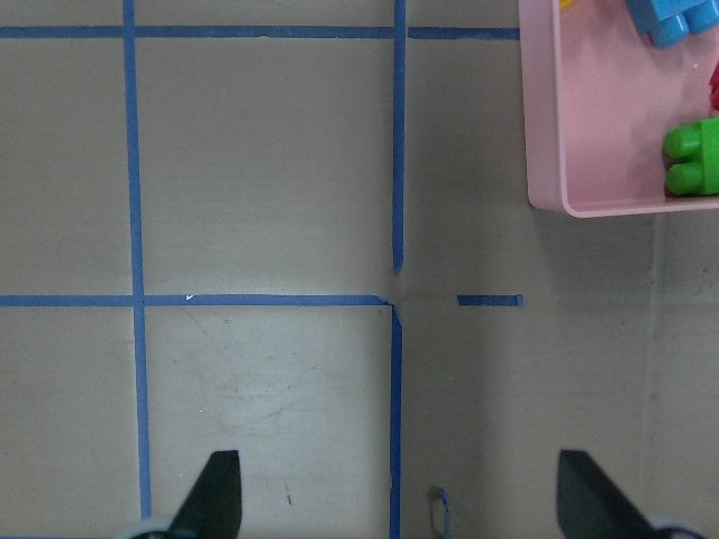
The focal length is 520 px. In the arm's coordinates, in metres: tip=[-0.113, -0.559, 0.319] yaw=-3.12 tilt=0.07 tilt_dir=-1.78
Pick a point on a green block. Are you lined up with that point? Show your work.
Green block: pixel (692, 143)
Where the gripper would land: (373, 316)
Error right in the image ≈ 0.271 m
Error up in the image ≈ 0.146 m
Image right, in the arm's axes = (cos(yaw), sin(yaw)) = (cos(-3.12), sin(-3.12)) = (-1.000, -0.022)
Image up, in the arm's axes = (-sin(yaw), cos(yaw)) = (0.022, -1.000)
Move = error right × image right + error up × image up = 0.271 × (-1.000, -0.022) + 0.146 × (0.022, -1.000) = (-0.268, -0.152) m
New position = tip + move = (-0.113, -0.559) + (-0.268, -0.152) = (-0.381, -0.711) m
Distance to move = √((-0.268)² + (-0.152)²) = 0.308 m
Lined up (within 0.02 m)? 0.308 ≥ 0.02, so no
